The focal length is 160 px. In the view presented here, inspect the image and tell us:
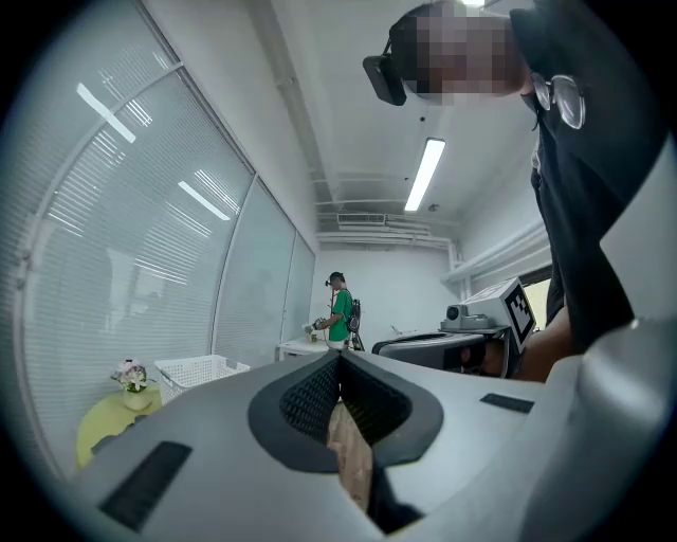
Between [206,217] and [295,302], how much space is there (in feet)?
5.806

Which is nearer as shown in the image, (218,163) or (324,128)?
(218,163)

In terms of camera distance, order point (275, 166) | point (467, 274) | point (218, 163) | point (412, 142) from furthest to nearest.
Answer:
1. point (467, 274)
2. point (412, 142)
3. point (275, 166)
4. point (218, 163)

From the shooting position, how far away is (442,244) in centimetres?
303.1

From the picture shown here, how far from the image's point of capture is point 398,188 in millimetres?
2658

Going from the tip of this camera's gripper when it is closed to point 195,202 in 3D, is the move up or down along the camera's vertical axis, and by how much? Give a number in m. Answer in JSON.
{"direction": "up", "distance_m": 0.483}

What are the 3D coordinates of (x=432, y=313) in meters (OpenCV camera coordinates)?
(1.982, 0.856, 3.043)

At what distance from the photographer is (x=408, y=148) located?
1876mm

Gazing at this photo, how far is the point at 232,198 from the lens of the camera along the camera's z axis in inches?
40.69

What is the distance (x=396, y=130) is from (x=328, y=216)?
6.699ft

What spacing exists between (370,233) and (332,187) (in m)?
1.128

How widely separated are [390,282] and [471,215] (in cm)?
223.6

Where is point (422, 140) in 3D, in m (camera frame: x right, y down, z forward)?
(1.184, -1.876, 1.702)

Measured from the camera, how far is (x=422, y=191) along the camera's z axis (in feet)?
6.094

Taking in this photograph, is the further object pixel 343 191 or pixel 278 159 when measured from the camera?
pixel 343 191

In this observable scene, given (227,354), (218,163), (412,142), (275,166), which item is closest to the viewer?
(218,163)

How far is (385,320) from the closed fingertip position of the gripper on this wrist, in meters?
3.225

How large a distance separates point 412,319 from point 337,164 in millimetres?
3203

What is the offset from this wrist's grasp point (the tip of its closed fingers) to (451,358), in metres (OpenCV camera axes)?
(0.096, 0.025, 0.009)

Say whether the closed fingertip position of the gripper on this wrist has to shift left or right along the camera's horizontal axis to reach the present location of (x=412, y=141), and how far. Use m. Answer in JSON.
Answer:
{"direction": "right", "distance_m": 1.031}

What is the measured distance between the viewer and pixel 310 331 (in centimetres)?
220.0

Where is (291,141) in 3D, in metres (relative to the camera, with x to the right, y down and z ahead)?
(-0.624, -1.763, 1.725)

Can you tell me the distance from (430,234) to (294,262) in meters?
2.754

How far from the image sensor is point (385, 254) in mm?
3506

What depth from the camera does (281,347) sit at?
181.8cm

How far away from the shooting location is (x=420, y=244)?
3137 millimetres

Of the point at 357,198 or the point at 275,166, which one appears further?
the point at 357,198
